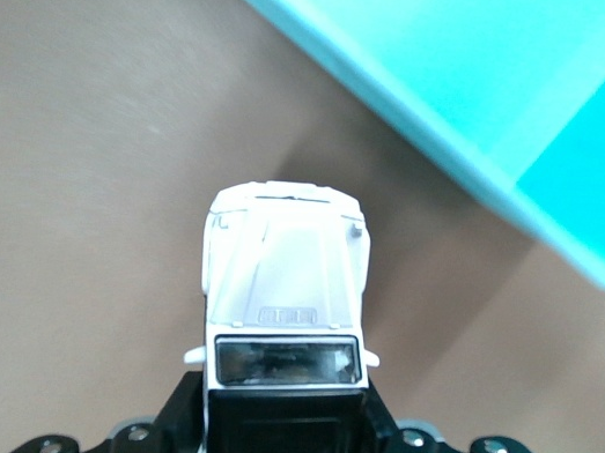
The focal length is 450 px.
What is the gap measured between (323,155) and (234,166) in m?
0.049

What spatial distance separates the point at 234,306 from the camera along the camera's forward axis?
126 mm

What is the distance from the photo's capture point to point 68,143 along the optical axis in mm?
230

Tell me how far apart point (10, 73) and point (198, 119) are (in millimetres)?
90

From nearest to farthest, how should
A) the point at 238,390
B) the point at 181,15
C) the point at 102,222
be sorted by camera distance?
1. the point at 238,390
2. the point at 181,15
3. the point at 102,222

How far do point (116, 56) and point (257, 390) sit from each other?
7.20 inches

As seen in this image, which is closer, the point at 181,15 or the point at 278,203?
the point at 278,203

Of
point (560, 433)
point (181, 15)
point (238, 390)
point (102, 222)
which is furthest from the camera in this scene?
point (560, 433)

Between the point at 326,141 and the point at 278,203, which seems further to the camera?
the point at 326,141

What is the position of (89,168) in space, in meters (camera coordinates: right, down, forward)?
(-0.110, -0.030, 0.234)

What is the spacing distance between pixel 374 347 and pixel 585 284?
0.147 metres

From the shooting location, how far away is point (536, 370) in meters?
0.305

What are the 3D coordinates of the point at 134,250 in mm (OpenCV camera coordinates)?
(-93, 13, 249)

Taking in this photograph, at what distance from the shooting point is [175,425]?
12.2 centimetres

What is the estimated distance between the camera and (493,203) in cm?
24.2

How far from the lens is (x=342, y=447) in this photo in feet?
0.398

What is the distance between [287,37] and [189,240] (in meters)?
0.120

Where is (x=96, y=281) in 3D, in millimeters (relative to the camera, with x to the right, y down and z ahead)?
(-115, 31, 251)

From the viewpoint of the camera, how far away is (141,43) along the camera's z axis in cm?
22.1

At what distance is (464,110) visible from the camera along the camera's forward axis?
0.248 m

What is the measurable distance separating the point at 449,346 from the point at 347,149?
5.79 inches

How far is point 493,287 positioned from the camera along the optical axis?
0.282 m

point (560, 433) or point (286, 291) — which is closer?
point (286, 291)
